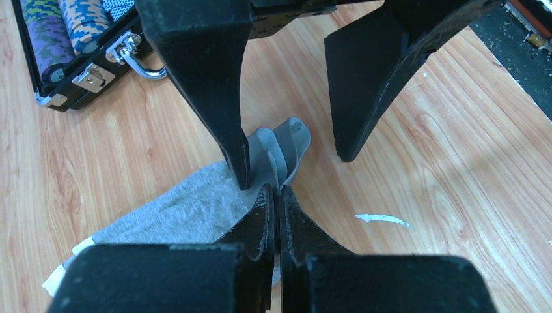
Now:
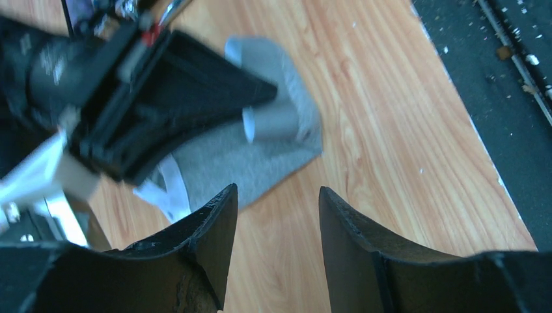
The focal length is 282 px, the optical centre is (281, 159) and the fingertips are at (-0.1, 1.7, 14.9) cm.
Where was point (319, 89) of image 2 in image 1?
[391, 147]
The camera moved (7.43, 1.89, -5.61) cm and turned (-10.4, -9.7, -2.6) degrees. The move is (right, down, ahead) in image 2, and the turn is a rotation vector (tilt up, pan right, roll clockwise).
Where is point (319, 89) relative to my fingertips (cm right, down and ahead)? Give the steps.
In image 1: (391, 147)
Lens distortion: small
With the camera's turn undone = (391, 147) rotated by (10.4, 9.7, 2.6) degrees = (456, 98)
Parallax in x = 456 - 319 = 137 px
Pixels from centre = 456 - 281 = 175 px
Depth = (focal length * move right - pixels from centre * move ahead) / parallax = (282 * 7.43 - 175 * (-5.61)) / 137 = (2095.26 - (-981.75)) / 137 = 3077.01 / 137 = 22.5 cm
Right of the camera = (x - centre x) * depth / focal length = (319 - 281) * 22.5 / 282 = 3.0 cm
Down from the camera = (y - centre y) * depth / focal length = (89 - 159) * 22.5 / 282 = -5.6 cm
Offset = (right, down, depth) - fingertips = (3.0, -5.6, 22.5) - (-0.1, 1.7, 14.9) = (3.1, -7.3, 7.6) cm
If I closed now, would that point be between the fingertips? no
